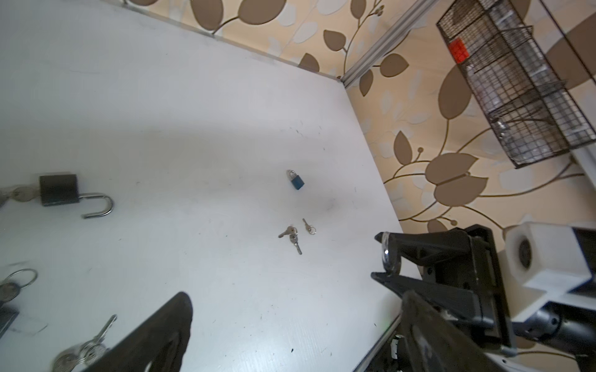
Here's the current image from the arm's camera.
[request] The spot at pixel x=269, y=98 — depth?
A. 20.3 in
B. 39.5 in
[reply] A. 20.3 in
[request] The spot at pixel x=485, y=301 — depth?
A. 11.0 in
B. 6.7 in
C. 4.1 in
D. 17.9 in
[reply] B. 6.7 in
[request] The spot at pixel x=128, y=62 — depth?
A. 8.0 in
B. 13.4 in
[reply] B. 13.4 in
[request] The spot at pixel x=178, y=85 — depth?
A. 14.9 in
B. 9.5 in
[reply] A. 14.9 in
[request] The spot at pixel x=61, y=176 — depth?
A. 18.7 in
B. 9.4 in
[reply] B. 9.4 in
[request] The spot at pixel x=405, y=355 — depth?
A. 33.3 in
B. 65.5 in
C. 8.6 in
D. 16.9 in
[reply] D. 16.9 in
